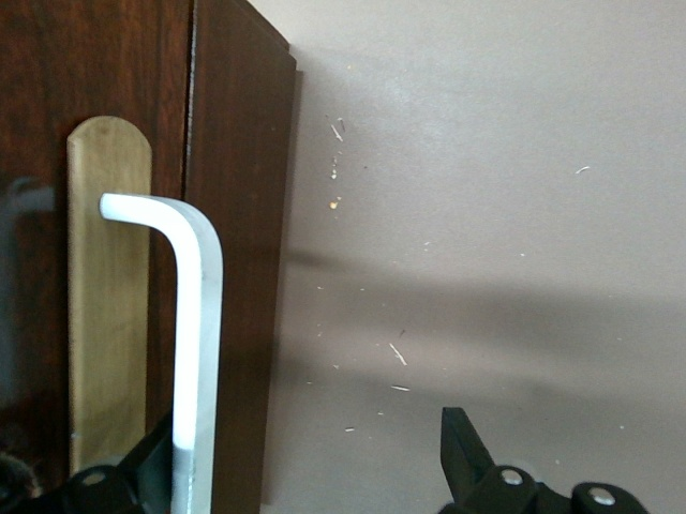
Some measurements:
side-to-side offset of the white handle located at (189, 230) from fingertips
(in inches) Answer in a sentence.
Lining my fingers up with the white handle located at (189, 230) takes a sideways move of 1.2 in left.
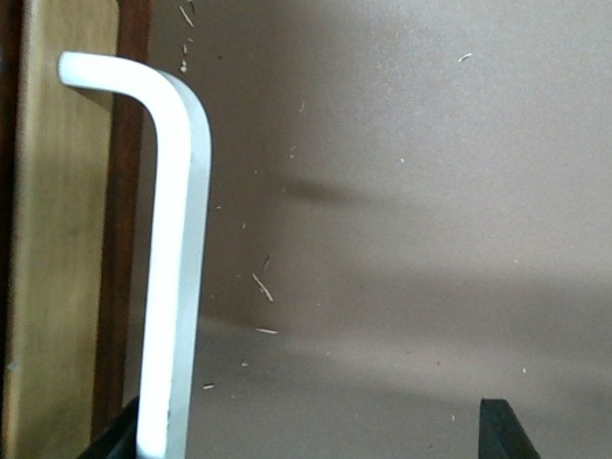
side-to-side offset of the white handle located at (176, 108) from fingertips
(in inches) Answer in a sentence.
Lining my fingers up with the white handle located at (176, 108) takes a sideways move of 1.1 in left.
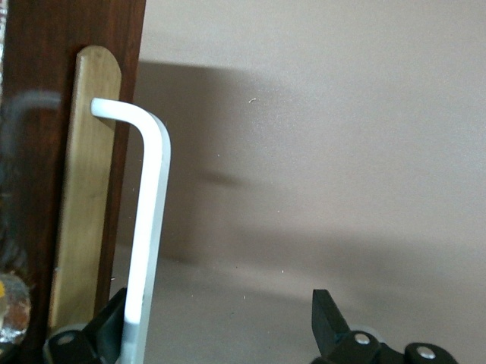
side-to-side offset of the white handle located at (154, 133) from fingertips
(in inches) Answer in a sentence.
Lining my fingers up with the white handle located at (154, 133) takes a sideways move of 0.9 in left.
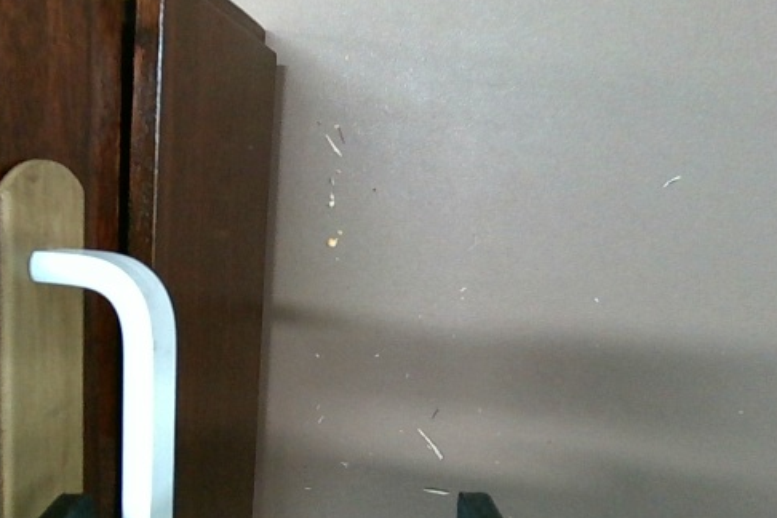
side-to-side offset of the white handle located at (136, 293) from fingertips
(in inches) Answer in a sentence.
Lining my fingers up with the white handle located at (136, 293) takes a sideways move of 1.1 in left.
